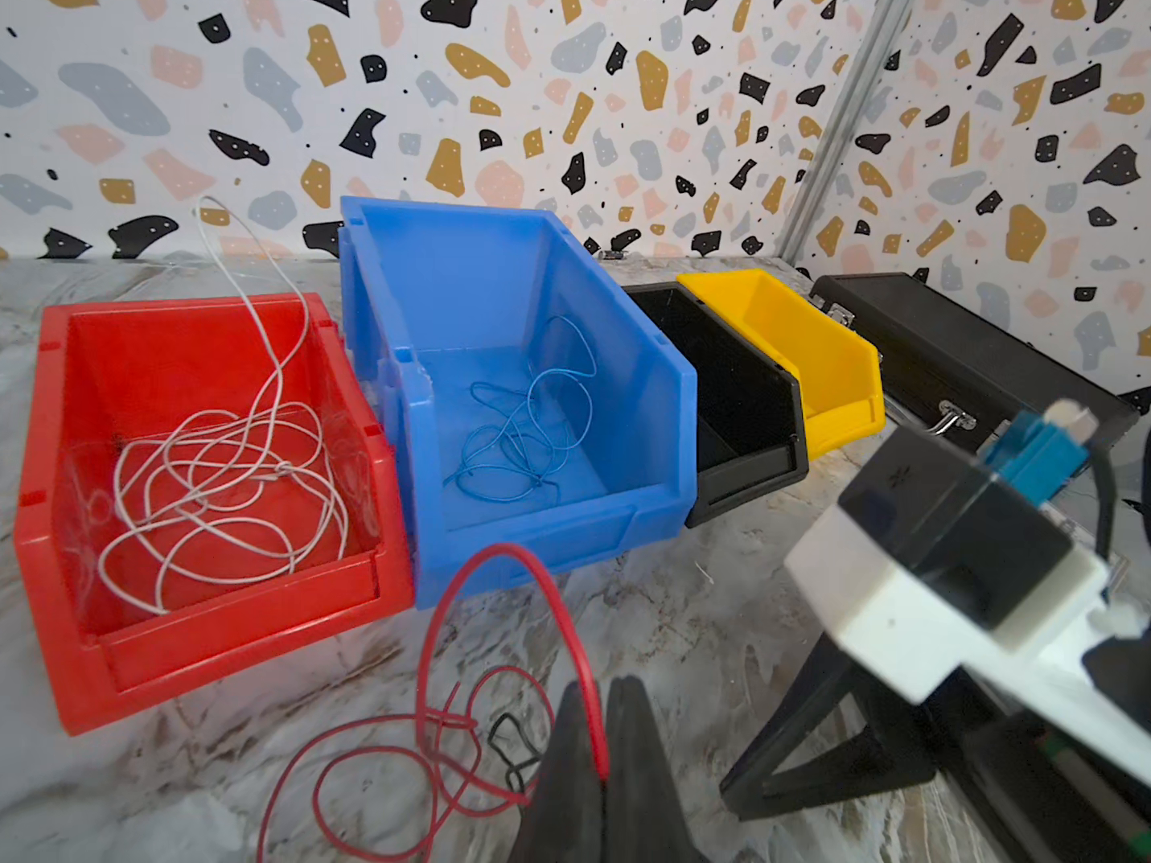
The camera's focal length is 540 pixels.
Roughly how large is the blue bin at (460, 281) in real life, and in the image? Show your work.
Physical size ≈ 24.2 cm
Opposite edges: (480, 207), (577, 566)
Size in pixels = √((577 − 480)² + (566 − 207)²) = 372 px
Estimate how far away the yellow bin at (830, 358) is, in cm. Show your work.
Physical size ≈ 18.4 cm
Opposite edges: (743, 270), (867, 435)
Size in pixels = √((867 − 743)² + (435 − 270)²) = 206 px
Distance = focal length × physical size ÷ size in pixels = 540 × 18.4 ÷ 206 = 48.2 cm
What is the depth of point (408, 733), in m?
0.231
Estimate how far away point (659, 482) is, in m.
0.304
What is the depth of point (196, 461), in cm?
29.1
